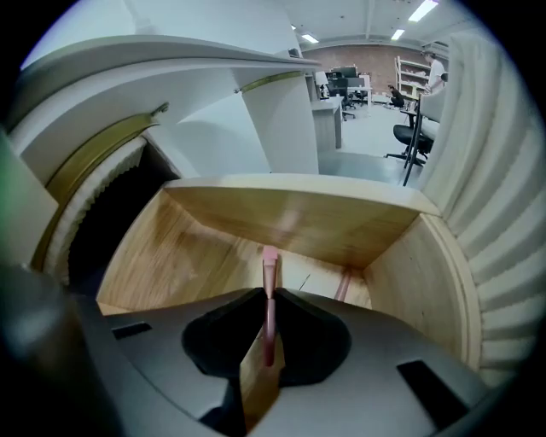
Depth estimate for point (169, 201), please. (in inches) 6.2 in
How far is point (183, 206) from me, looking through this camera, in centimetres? 16.8 cm
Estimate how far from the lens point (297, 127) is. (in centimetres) 45.6 cm
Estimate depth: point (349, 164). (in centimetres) 100.6 cm
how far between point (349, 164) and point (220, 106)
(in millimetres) 1088 mm
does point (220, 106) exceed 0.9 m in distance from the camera No
